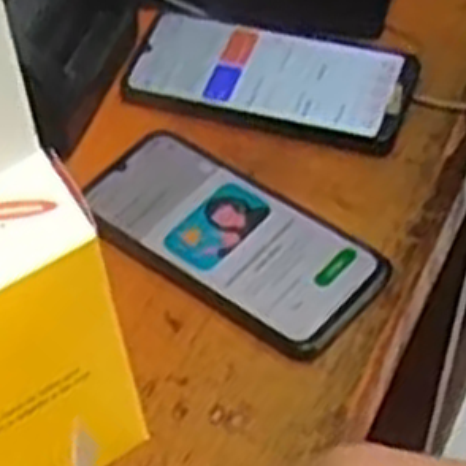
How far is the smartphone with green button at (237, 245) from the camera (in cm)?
64.7
